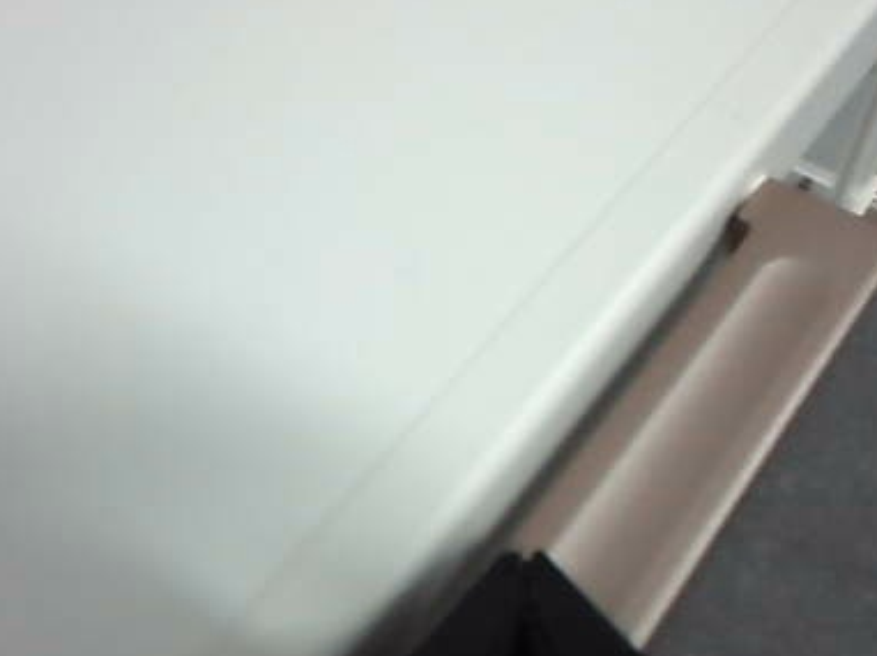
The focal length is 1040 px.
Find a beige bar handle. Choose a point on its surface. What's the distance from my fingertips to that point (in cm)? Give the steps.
Where the fingertips would meet: pixel (529, 629), depth ≈ 12.3 cm
Beige bar handle: pixel (629, 509), depth ≈ 14.9 cm
Ahead = object depth - fingertip depth = 14.9 - 12.3 = 2.6 cm
Right of the fingertips ≈ 1.4 cm
Down from the fingertips ≈ -1.1 cm
Straight-line distance = √(ahead² + right² + down²) = √(2.6² + 1.4² + (-1.1)²) = 3.2 cm
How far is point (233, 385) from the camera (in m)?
0.14
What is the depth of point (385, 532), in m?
0.13
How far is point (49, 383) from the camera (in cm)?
14.4
